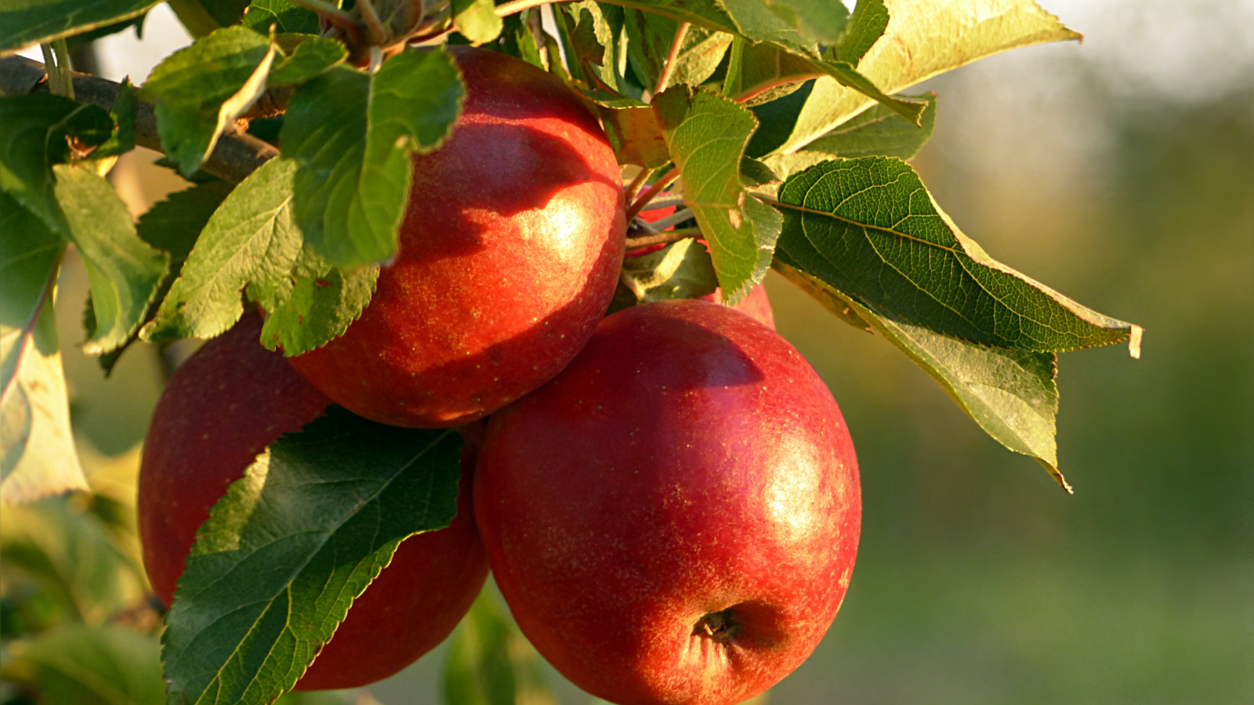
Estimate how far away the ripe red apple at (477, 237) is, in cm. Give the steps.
Opposite edges: (561, 81), (379, 422)
Actual size ≈ 6.9 cm
Apparent size = √((561 − 379)² + (422 − 81)²) = 387 px
Focal length ≈ 6510 px
Distance = focal length × actual size / apparent size = 6510 × 6.9 / 387 = 116.1 cm
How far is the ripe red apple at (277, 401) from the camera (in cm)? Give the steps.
Opposite edges: (151, 417), (464, 616)
Actual size ≈ 6.9 cm
Apparent size = √((464 − 151)² + (616 − 417)²) = 371 px
Distance = focal length × actual size / apparent size = 6510 × 6.9 / 371 = 121.1 cm
